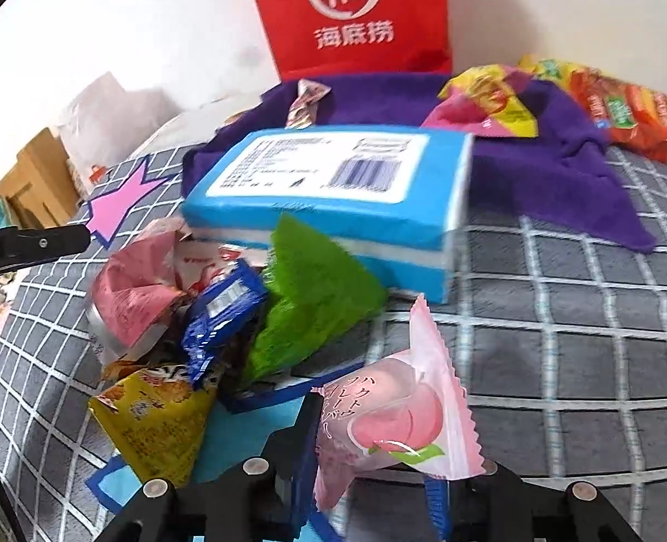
| range to the point at (x=271, y=135) (meters) | 0.21 |
| range to the point at (x=186, y=531) (meters) | 0.06 |
| range to the point at (x=342, y=55) (meters) | 0.36 |
| range to the point at (x=171, y=234) (meters) | 0.19 |
| range to the point at (x=632, y=148) (meters) | 0.23 |
